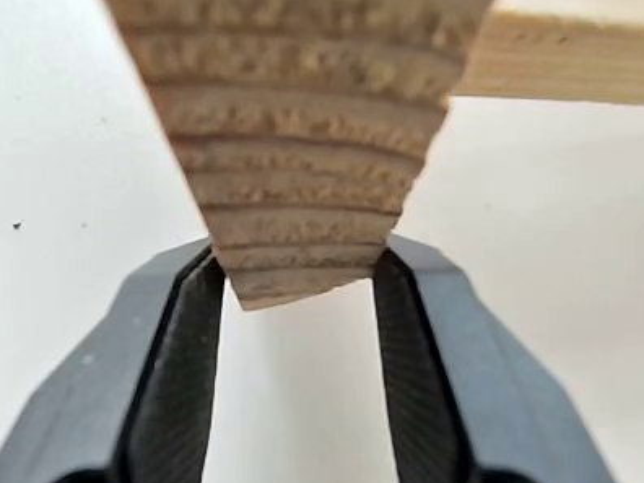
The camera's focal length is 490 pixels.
[request] Compute the depth of the spot at (400, 256) in camera coordinates.
[reply] 7.9 cm.
[request] Compute the depth of the spot at (165, 376) in camera coordinates.
[reply] 6.3 cm.
[request] Compute the depth of the spot at (80, 353) in camera coordinates.
[reply] 6.3 cm.
[request] Compute the depth of the spot at (285, 200) in camera coordinates.
[reply] 6.8 cm.
[request] Compute the depth of the spot at (415, 244) in camera coordinates.
[reply] 8.3 cm.
[request] Compute the depth of the spot at (197, 387) in camera coordinates.
[reply] 7.5 cm.
